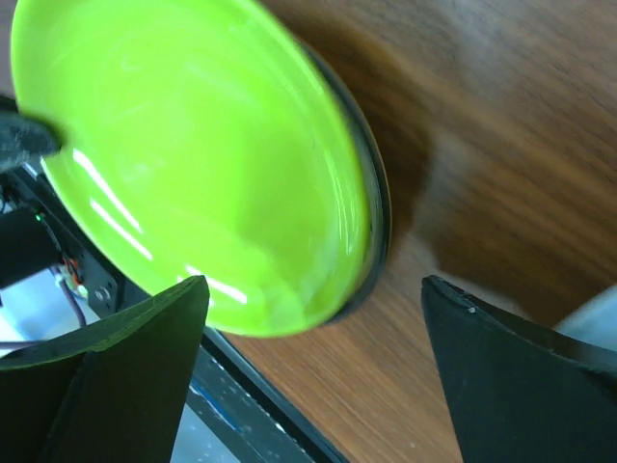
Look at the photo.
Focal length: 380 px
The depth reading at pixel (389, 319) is 187mm.
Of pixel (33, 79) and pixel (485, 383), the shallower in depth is pixel (485, 383).
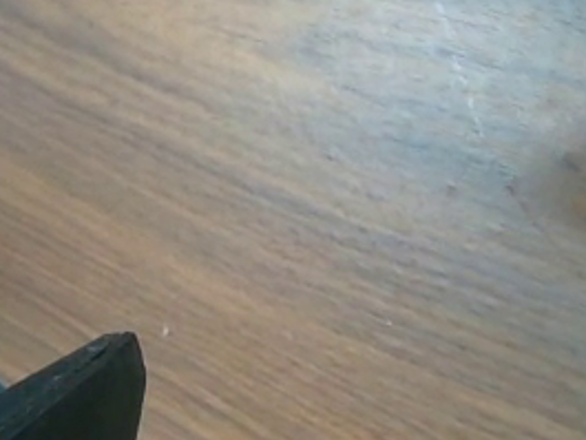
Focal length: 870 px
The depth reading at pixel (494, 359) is 212mm.
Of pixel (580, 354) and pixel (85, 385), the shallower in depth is pixel (85, 385).
